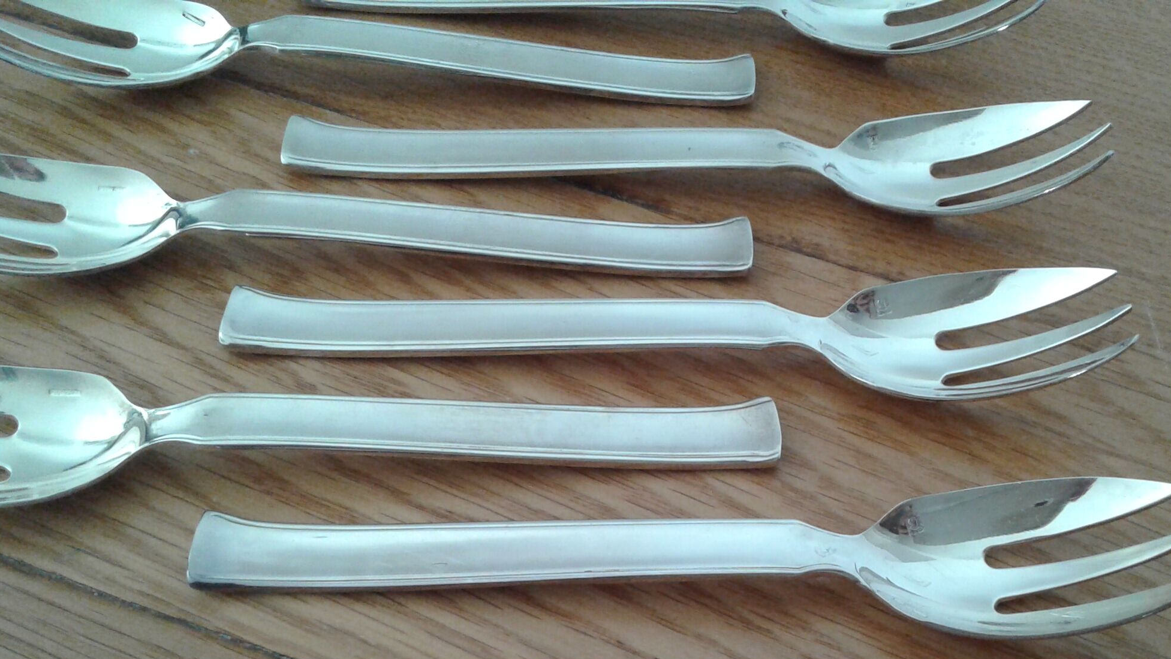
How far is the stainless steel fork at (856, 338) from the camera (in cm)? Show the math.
Endpoints: (218, 338), (1128, 309)
Physical size ≈ 15.8 cm
Size in pixels = √((1128 - 218)² + (338 - 309)²) = 910 px
Focal length ≈ 1280 px
Distance from the camera = focal length × physical size / size in pixels = 1280 × 15.8 / 910 = 22.2 cm
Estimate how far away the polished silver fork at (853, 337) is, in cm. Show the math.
Endpoints: (216, 337), (1129, 308)
Physical size ≈ 15.8 cm
Size in pixels = √((1129 - 216)² + (337 - 308)²) = 913 px
Distance from the camera = focal length × physical size / size in pixels = 1280 × 15.8 / 913 = 22.2 cm
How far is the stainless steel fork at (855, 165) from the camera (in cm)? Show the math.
Endpoints: (308, 170), (1111, 155)
Physical size ≈ 15.4 cm
Size in pixels = √((1111 - 308)² + (170 - 155)²) = 803 px
Distance from the camera = focal length × physical size / size in pixels = 1280 × 15.4 / 803 = 24.5 cm
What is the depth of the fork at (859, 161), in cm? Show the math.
Endpoints: (317, 172), (1110, 156)
Physical size ≈ 15.2 cm
Size in pixels = √((1110 - 317)² + (172 - 156)²) = 793 px
Distance from the camera = focal length × physical size / size in pixels = 1280 × 15.2 / 793 = 24.5 cm
